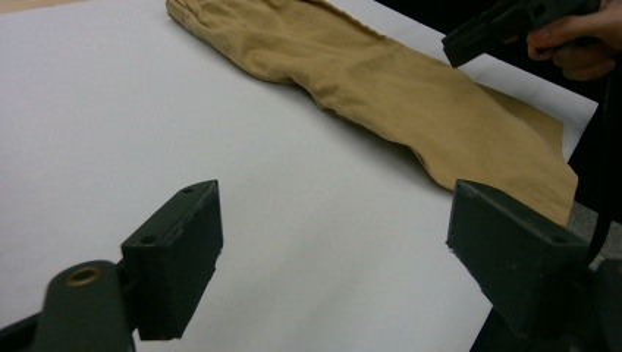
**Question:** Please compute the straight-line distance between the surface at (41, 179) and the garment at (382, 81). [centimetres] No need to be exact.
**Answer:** Looks like 30 centimetres.

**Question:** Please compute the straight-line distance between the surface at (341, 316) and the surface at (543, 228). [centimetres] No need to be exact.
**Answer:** Looks like 14 centimetres.

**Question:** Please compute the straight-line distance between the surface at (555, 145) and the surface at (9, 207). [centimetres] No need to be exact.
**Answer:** Looks like 44 centimetres.

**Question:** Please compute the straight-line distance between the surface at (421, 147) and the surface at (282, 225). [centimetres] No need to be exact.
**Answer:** Looks like 14 centimetres.

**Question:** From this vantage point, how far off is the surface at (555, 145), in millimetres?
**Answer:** Approximately 304 millimetres.

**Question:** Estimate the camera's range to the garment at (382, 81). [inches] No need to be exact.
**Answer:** Roughly 13 inches.

